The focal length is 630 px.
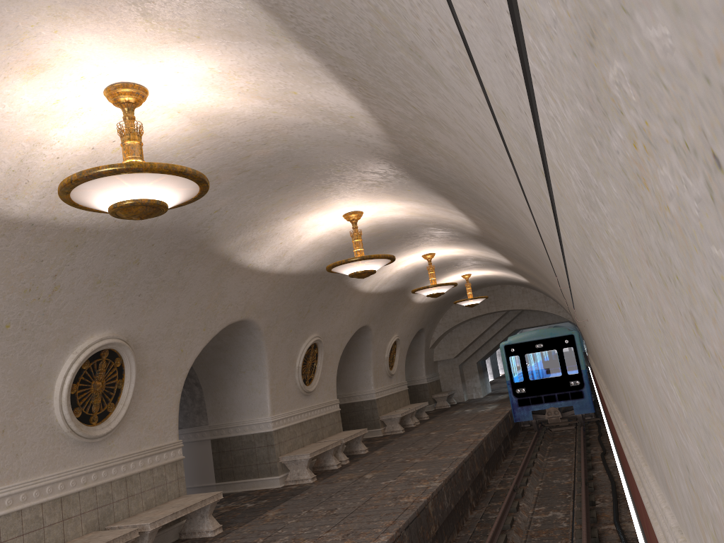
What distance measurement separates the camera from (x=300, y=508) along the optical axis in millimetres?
8892

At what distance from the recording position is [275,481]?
435 inches

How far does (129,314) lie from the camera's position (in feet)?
24.2

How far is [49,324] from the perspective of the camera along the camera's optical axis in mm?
6363

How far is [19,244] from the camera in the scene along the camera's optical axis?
5.55 meters

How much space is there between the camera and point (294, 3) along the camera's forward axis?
2716 millimetres

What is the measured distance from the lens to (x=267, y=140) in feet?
19.1

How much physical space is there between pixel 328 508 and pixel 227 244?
3.84 meters

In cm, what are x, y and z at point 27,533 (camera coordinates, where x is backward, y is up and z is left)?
(-614, -257, 328)

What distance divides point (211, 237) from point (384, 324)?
9804mm

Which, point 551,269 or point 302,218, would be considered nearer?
point 551,269

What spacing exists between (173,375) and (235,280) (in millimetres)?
1567

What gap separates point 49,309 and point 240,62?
3649 mm

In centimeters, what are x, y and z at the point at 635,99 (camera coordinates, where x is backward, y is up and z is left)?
(-36, 10, -16)

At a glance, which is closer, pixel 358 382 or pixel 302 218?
pixel 302 218

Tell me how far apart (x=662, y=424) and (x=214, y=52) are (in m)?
3.57

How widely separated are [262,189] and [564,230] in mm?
5924

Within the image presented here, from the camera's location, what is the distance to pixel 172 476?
8351 millimetres

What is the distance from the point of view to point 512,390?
1743 cm

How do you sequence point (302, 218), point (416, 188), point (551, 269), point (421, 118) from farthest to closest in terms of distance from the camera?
point (302, 218), point (416, 188), point (551, 269), point (421, 118)

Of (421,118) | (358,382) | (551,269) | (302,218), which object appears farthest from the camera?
(358,382)

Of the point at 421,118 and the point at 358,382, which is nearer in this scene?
the point at 421,118

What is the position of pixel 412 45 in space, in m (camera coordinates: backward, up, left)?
(-1.97, 0.71, -0.16)
